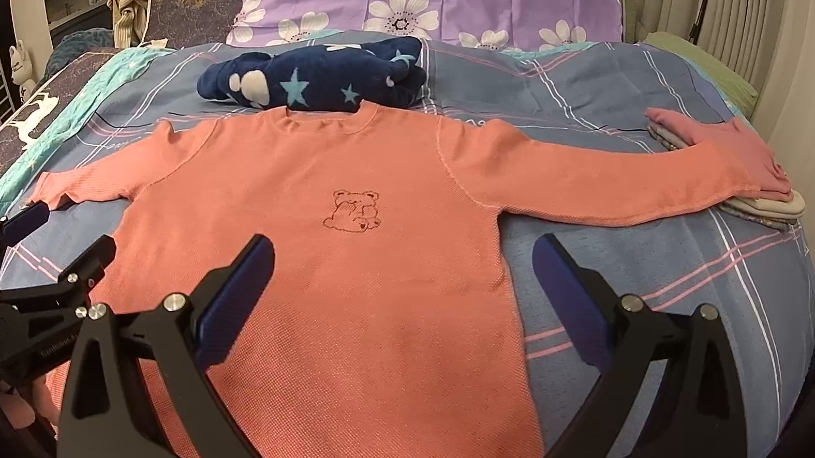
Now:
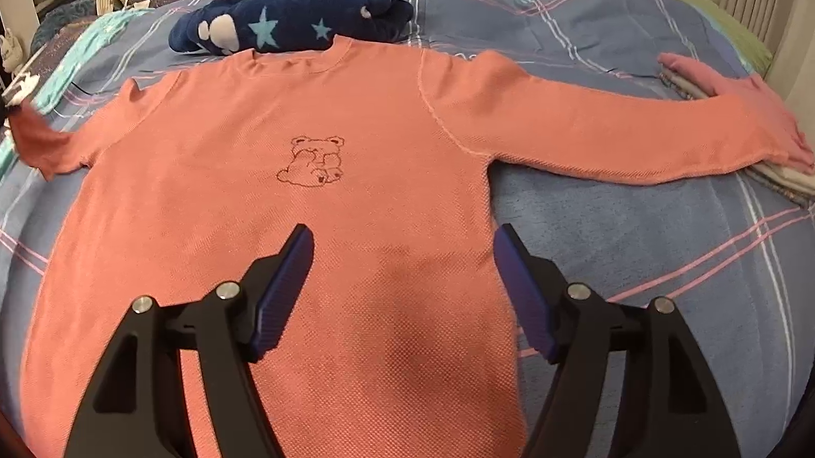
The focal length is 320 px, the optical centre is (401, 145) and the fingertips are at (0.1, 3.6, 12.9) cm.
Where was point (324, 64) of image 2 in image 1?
[354, 126]
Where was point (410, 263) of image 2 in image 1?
[435, 293]
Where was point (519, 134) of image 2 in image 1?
[521, 189]
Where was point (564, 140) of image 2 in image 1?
[558, 193]
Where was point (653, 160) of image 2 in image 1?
[632, 205]
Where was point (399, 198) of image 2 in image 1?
[427, 242]
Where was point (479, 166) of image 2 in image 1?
[491, 216]
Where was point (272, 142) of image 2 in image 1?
[315, 194]
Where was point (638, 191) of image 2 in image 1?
[618, 231]
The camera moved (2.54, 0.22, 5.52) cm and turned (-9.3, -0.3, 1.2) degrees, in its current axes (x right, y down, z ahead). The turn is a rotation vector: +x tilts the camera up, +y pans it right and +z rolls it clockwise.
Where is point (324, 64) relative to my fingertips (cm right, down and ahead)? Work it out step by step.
Same point in image 1: (354, 126)
Lens distortion: too large to triangulate
Depth by eye ≈ 33.0 cm
Right of the camera ≈ -8.3 cm
Down from the camera ≈ -8.7 cm
Offset = (right, down, depth) - fingertips = (-8.3, -8.7, 33.0) - (0.1, 3.6, 12.9) = (-8.4, -12.3, 20.1) cm
Between the fingers? no
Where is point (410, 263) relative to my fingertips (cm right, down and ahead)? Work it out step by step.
Same point in image 1: (435, 293)
Lens distortion: too large to triangulate
Depth by eye ≈ 17.2 cm
Right of the camera ≈ 0.5 cm
Down from the camera ≈ 6.7 cm
Offset = (right, down, depth) - fingertips = (0.5, 6.7, 17.2) - (0.1, 3.6, 12.9) = (0.4, 3.1, 4.3) cm
Between the fingers? no
